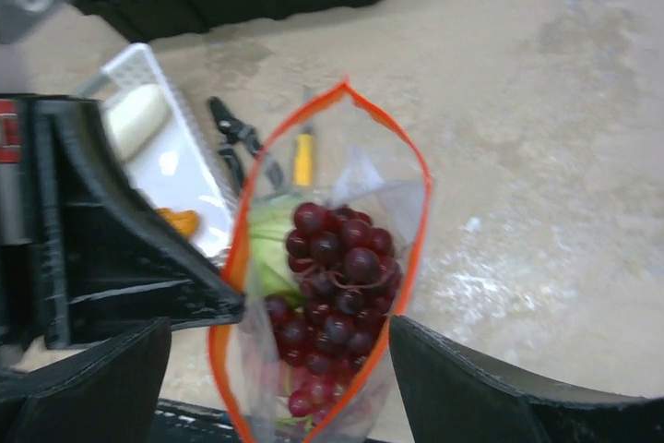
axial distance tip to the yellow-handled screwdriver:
301 mm.
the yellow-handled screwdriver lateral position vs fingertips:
Right by 30 mm.
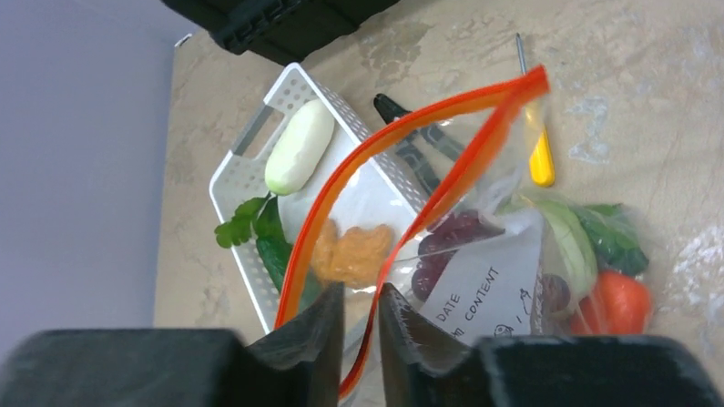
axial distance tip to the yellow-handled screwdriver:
177 mm.
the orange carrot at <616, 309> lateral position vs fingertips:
Right by 168 mm.
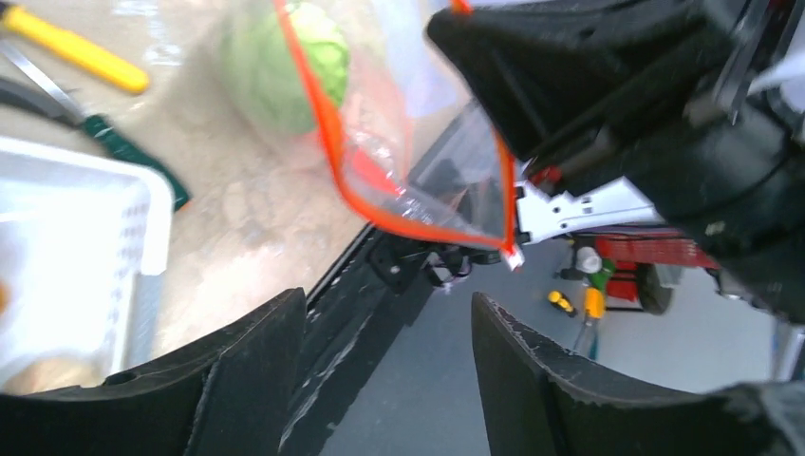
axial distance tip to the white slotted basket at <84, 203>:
132 mm.
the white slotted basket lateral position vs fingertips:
Left by 231 mm.
